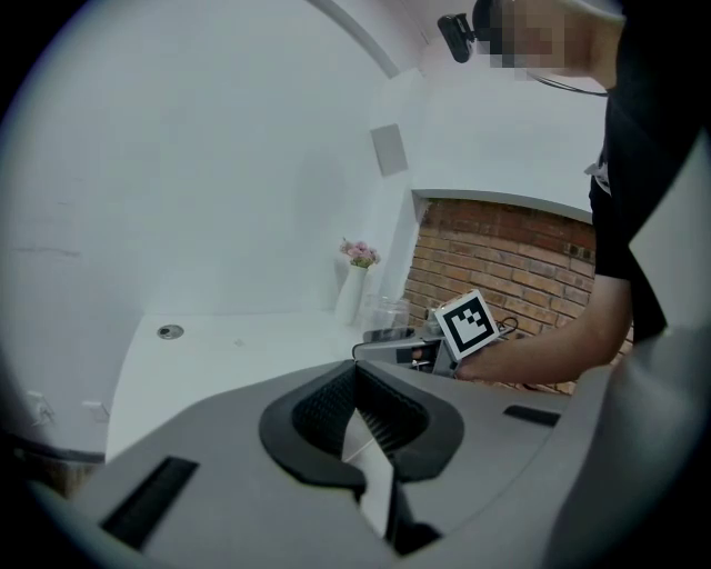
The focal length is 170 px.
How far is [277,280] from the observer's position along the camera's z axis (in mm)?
550

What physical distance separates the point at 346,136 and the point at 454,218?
24.07 inches

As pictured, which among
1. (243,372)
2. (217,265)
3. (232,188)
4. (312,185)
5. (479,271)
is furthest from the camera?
(479,271)

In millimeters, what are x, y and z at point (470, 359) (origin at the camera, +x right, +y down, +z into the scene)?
(148, 98, 180)

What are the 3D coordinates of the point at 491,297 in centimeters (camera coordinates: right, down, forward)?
(57.9, 5.9, 59.6)

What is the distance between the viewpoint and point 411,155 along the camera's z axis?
0.64 m

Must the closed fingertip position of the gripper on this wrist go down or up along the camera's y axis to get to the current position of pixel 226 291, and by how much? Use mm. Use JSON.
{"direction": "up", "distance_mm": 28}

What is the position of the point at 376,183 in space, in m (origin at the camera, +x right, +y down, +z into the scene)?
(0.102, -0.484, 0.743)

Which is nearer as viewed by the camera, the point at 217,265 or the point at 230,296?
the point at 217,265

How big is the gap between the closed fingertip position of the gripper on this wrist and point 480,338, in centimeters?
15.4

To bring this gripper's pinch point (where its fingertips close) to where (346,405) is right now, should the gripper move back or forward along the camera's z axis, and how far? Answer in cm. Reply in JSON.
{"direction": "back", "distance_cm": 1.8}

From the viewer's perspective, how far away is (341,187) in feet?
2.04

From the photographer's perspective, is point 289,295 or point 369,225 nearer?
point 289,295

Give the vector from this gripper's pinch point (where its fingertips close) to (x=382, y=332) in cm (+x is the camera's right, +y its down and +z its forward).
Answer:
(2.9, 1.4, 11.0)

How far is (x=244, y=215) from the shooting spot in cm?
41.1

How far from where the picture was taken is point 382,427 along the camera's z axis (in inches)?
3.10

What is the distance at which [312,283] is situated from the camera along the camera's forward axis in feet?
2.17

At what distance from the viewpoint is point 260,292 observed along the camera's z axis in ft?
1.70

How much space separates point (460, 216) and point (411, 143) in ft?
1.34

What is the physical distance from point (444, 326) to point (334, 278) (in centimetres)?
59.0

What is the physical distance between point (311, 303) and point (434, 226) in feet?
2.30

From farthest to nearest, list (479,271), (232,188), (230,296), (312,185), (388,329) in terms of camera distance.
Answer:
(479,271)
(312,185)
(230,296)
(232,188)
(388,329)

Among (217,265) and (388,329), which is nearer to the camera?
(388,329)

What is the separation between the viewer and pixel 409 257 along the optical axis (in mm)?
843

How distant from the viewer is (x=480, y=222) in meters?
0.64

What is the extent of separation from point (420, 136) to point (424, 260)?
0.64m

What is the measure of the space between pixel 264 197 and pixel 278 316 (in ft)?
1.31
